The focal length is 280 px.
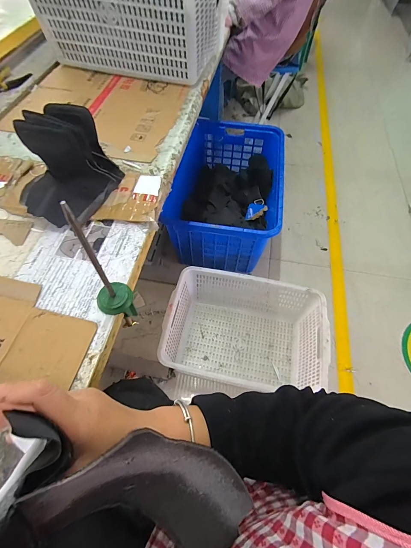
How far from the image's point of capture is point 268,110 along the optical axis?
1.760 m

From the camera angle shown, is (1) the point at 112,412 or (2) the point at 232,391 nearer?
(1) the point at 112,412

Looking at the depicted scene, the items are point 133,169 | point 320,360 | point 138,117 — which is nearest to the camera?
point 133,169

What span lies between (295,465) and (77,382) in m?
0.327

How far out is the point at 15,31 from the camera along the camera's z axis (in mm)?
1084

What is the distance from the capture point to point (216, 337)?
1.222 meters

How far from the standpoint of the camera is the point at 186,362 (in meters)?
1.154

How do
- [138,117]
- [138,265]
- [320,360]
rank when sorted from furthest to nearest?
[320,360]
[138,117]
[138,265]

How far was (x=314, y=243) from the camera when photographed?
1.514m

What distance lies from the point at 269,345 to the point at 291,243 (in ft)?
1.907

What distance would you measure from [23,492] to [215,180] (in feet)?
5.131

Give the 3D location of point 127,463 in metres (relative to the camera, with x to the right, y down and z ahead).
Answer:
(-0.054, 0.132, 0.192)

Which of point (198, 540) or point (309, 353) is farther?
point (309, 353)

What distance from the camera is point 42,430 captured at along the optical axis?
0.198 metres

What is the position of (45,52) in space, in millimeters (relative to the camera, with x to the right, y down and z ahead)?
(-628, -866, 1080)

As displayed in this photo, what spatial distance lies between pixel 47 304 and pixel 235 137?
4.539 ft

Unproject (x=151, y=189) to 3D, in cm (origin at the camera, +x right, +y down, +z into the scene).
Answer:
(-12.6, -19.7, 64.5)

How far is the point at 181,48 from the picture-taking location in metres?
0.829

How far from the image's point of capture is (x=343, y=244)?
1645 millimetres

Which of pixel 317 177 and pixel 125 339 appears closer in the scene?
pixel 125 339

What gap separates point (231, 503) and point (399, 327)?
1357 mm

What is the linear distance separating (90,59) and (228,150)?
2.694 ft

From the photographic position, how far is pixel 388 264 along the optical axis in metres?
1.543
